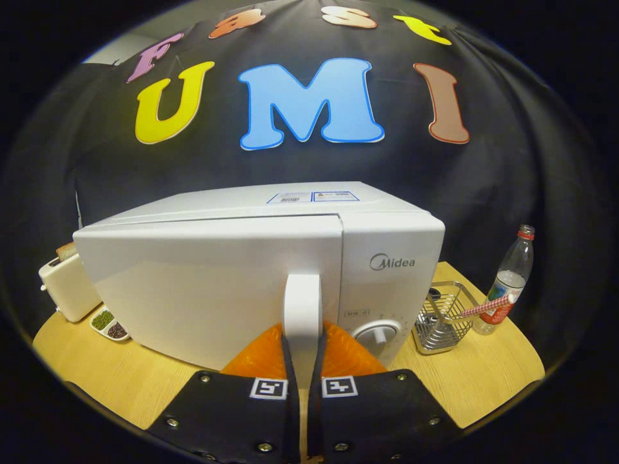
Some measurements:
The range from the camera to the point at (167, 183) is 0.497 meters.
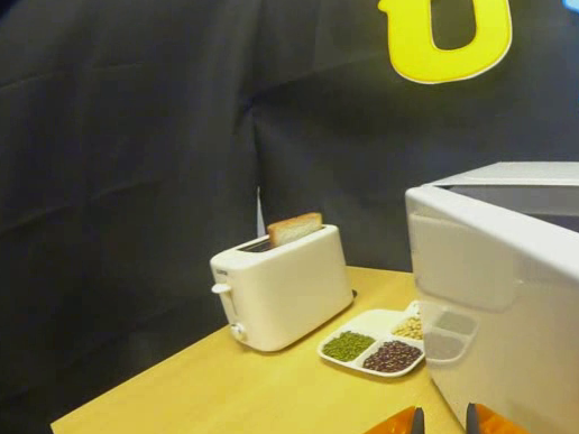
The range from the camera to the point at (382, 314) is 0.569 meters.
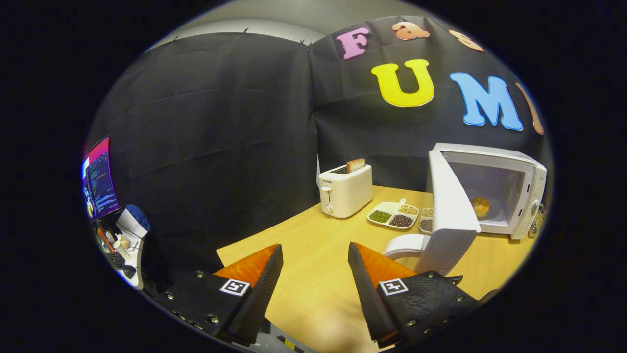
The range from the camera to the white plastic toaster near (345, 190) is 0.500 meters.
